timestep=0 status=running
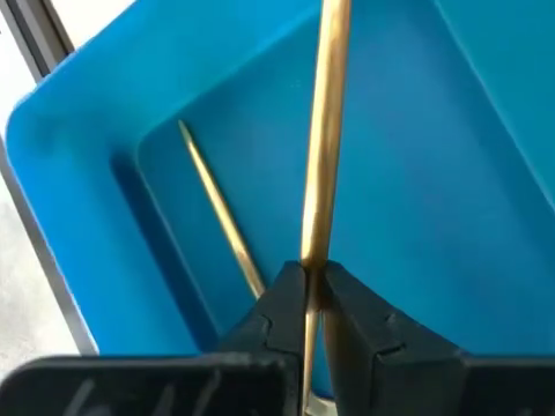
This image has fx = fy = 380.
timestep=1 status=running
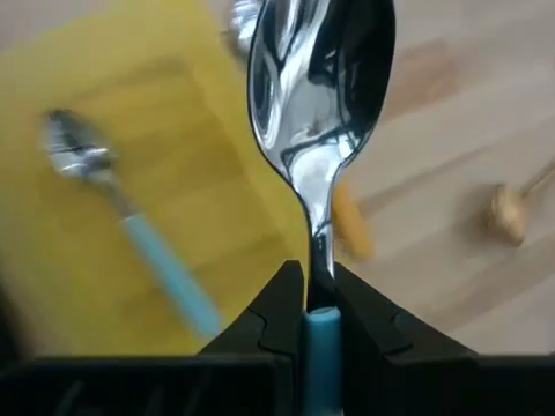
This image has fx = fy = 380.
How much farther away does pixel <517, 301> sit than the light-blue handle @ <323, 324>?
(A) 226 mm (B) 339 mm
A
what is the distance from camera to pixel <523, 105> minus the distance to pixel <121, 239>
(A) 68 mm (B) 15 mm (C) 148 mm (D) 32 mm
A
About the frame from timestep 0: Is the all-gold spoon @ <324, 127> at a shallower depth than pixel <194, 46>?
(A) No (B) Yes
B
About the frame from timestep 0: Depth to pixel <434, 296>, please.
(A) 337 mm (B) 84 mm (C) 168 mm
C
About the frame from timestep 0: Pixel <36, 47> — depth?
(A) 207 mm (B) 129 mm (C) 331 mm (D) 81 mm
A
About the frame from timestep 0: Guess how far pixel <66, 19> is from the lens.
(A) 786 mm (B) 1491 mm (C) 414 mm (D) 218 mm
D
